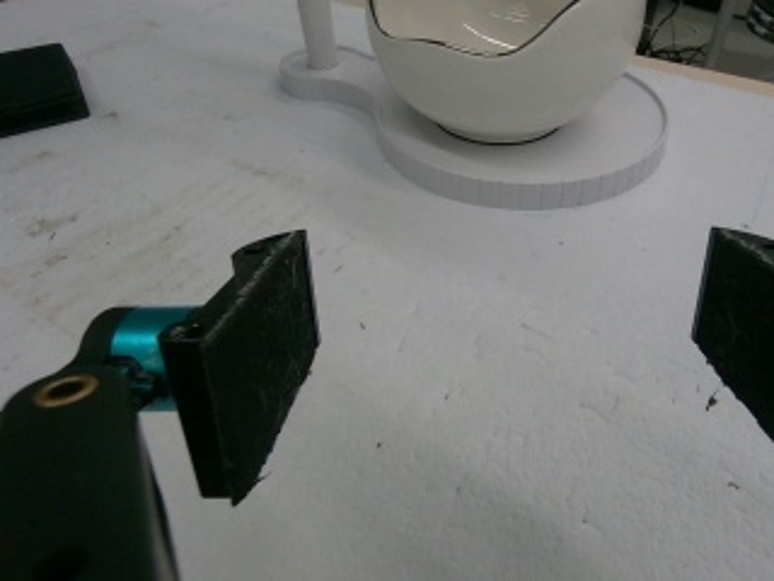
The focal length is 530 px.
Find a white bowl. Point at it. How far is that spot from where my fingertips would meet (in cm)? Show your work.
Where the fingertips would meet: at (505, 320), depth ≈ 11.2 cm
White bowl: at (501, 66), depth ≈ 21.9 cm
Ahead = object depth - fingertip depth = 21.9 - 11.2 = 10.7 cm
Right of the fingertips ≈ 0.7 cm
Down from the fingertips ≈ -10.0 cm
Total distance = √(ahead² + right² + down²) = √(10.7² + 0.7² + (-10.0)²) = 14.7 cm
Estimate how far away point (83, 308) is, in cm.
21.1
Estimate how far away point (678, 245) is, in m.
0.237
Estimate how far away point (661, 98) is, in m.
0.312
